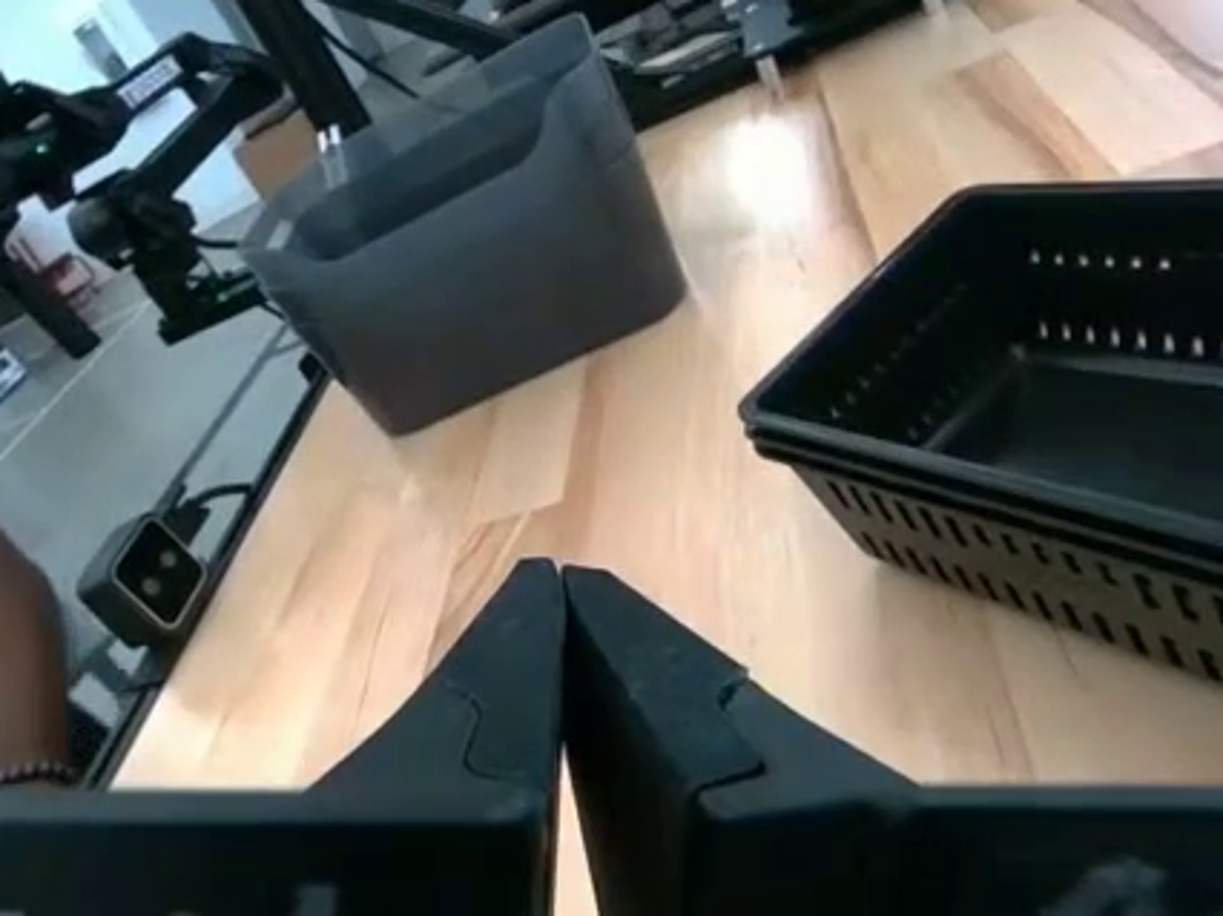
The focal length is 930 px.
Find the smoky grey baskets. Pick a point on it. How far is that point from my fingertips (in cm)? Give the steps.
Where the fingertips would meet: pixel (569, 591), depth ≈ 10.9 cm
Smoky grey baskets: pixel (472, 239), depth ≈ 42.8 cm
Forward = object depth - fingertip depth = 42.8 - 10.9 = 31.9 cm
Right of the fingertips ≈ -1.4 cm
Down from the fingertips ≈ -10.7 cm
Straight-line distance = sqrt(forward^2 + right^2 + down^2) = sqrt(31.9^2 + (-1.4)^2 + (-10.7)^2) = 33.7 cm
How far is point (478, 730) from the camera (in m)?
0.066
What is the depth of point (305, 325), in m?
0.458
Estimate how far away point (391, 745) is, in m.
0.064
